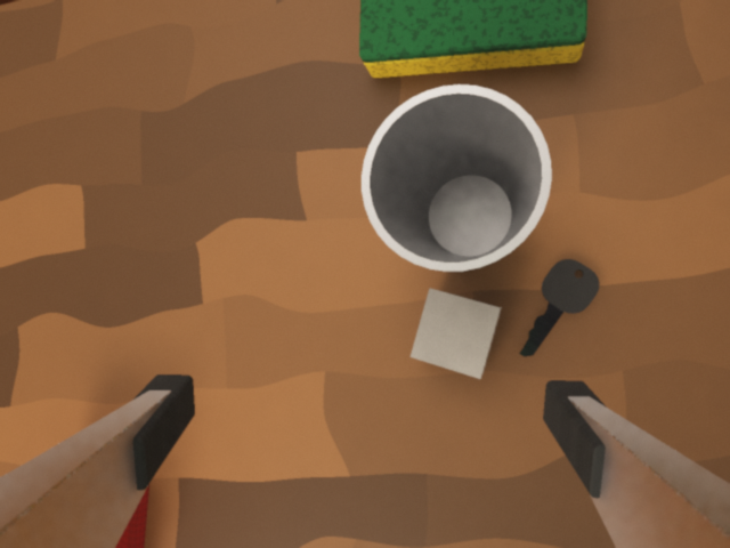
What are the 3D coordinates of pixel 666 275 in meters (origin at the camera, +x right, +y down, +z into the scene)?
(0.137, 0.001, 0.256)

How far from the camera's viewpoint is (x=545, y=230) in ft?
0.887

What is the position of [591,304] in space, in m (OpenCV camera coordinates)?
(0.105, 0.014, 0.263)

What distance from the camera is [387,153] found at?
213 millimetres

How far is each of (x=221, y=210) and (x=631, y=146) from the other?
21.1 centimetres

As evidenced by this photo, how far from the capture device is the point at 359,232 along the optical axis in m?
0.293

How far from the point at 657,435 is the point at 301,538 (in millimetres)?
180

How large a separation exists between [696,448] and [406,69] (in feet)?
0.725

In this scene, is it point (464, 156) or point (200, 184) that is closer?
point (464, 156)

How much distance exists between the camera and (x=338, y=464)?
289 mm

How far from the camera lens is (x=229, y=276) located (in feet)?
1.018

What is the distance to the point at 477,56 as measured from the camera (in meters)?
0.266

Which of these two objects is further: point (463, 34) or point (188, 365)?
point (188, 365)

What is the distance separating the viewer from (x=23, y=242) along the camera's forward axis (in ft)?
1.137

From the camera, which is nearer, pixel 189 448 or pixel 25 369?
pixel 189 448

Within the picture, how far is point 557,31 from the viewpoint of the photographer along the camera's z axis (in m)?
0.250

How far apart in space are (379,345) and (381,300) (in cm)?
2.3
